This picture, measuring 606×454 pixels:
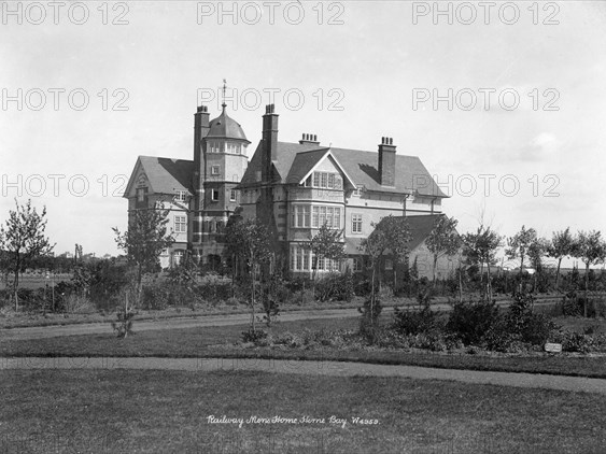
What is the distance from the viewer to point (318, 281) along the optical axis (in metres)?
34.0

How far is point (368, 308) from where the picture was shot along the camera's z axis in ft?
54.6

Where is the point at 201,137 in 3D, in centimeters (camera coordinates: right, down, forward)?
(-815, -724, 5768)

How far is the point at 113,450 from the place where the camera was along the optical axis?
7.71 m

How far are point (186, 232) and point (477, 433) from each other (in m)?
50.6

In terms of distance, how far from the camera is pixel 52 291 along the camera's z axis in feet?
84.7

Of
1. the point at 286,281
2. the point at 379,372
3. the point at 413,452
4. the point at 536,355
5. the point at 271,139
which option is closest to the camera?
the point at 413,452

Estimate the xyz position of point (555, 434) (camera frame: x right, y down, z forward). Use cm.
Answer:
(291, 238, 824)

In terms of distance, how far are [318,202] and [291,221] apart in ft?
6.89

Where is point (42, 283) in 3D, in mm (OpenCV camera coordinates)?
(-15605, 3385, 42895)

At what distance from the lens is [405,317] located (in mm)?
16955

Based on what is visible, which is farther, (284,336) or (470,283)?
(470,283)

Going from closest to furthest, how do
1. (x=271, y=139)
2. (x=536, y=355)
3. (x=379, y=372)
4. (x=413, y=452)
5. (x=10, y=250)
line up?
(x=413, y=452) < (x=379, y=372) < (x=536, y=355) < (x=10, y=250) < (x=271, y=139)

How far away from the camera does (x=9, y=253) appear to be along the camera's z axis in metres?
27.1

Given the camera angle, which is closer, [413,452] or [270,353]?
[413,452]

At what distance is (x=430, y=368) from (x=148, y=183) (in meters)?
46.5

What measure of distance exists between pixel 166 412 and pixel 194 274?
20.7 meters

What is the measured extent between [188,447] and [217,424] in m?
0.90

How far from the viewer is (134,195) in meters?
58.5

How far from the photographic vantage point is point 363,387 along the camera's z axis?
10.7 m

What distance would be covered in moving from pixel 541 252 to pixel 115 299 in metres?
32.2

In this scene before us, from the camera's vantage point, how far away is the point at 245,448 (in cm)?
771

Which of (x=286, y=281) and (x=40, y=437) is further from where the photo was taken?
(x=286, y=281)
